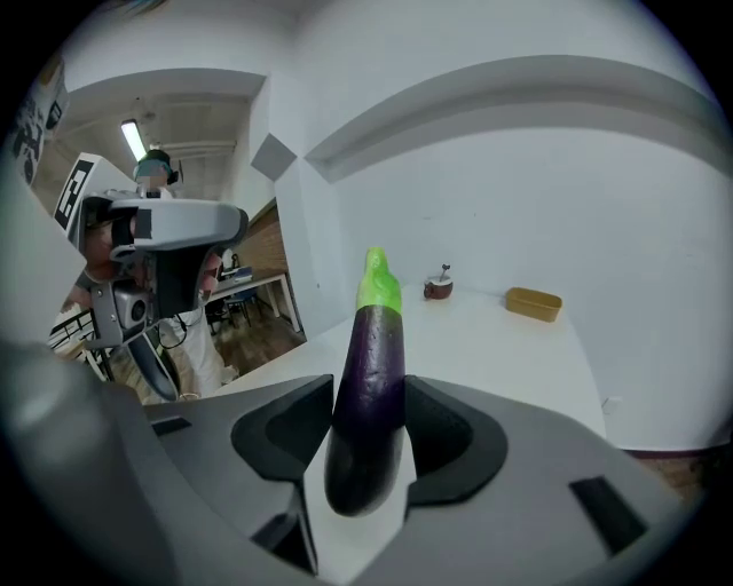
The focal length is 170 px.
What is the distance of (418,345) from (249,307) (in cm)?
418.2

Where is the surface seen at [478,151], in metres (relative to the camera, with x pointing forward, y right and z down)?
(0.444, 0.378, -0.488)

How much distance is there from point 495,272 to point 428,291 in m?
0.260

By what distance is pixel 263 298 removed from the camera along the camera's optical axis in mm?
3092

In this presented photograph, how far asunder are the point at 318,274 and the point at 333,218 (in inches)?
14.78

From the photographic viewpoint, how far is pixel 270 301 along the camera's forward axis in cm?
270.8

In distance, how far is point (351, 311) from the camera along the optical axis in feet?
4.075

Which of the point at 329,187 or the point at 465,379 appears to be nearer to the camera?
the point at 465,379

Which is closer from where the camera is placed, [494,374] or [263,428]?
[263,428]

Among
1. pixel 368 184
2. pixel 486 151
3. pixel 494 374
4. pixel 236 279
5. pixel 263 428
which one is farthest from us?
pixel 236 279

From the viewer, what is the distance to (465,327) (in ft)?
1.375

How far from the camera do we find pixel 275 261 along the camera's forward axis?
7.226 ft

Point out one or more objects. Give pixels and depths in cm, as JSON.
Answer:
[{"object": "eggplant", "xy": [371, 367], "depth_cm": 9.8}]

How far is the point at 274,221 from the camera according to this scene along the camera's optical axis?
1.887 meters

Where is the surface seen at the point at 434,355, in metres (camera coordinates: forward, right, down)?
(0.342, 0.138, 0.137)

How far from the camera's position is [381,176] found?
0.739 meters

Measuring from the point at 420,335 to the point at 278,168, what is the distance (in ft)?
4.383

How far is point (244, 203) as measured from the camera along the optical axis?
7.066 feet
